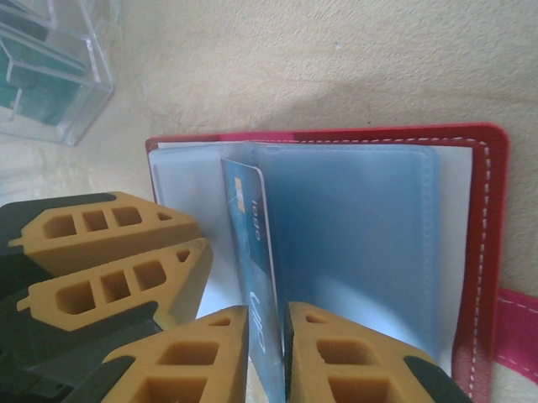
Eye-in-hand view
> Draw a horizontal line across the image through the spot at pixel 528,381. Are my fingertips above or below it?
above
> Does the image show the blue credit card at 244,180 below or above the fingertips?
above
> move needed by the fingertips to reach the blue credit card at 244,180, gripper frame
left by 9mm, up by 25mm, forward by 41mm
